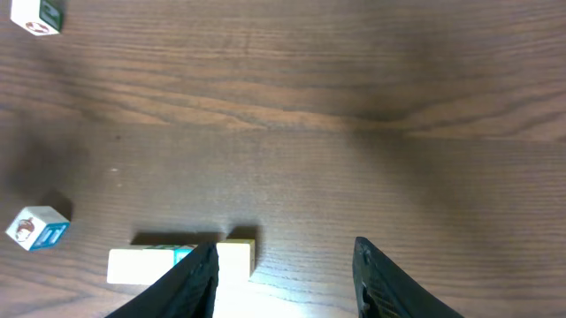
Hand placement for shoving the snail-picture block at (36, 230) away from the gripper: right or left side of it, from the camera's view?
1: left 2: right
2
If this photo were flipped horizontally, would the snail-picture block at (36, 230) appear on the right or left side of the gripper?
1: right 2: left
1
